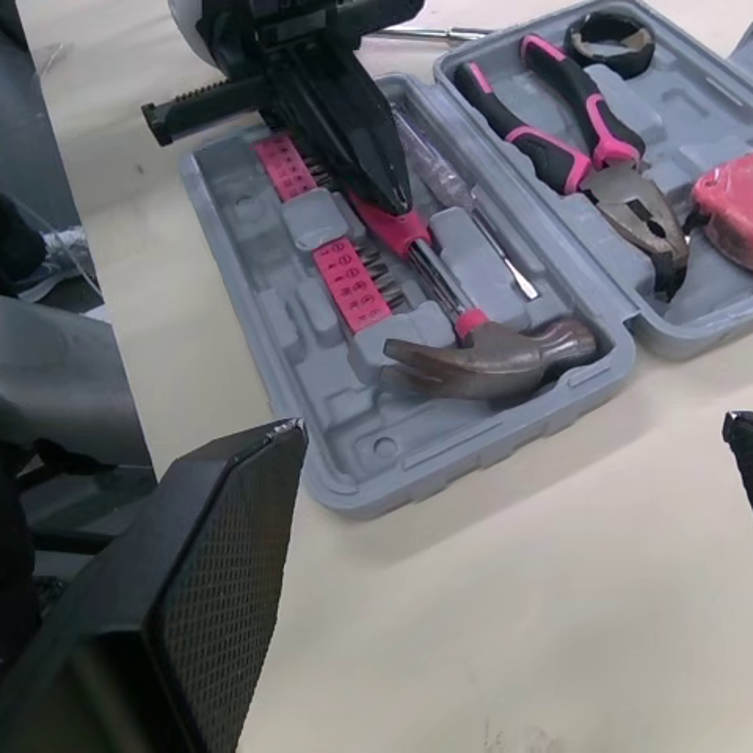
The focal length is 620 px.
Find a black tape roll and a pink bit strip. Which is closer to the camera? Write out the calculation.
Black tape roll: at (609, 35), depth ≈ 32.9 cm
Pink bit strip: at (336, 258), depth ≈ 24.5 cm
Comparison: 24.5 < 32.9
Answer: pink bit strip
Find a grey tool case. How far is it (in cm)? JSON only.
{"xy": [407, 447], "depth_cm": 21.2}
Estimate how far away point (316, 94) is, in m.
0.235
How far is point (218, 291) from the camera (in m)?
0.264
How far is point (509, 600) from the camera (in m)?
0.192
